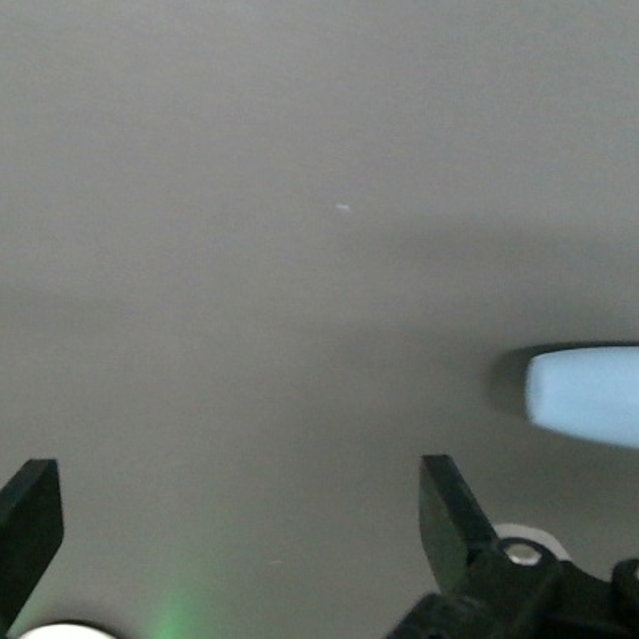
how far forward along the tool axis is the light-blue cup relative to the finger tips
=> roughly 26.2 cm
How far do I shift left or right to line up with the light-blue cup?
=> 24.8 cm right
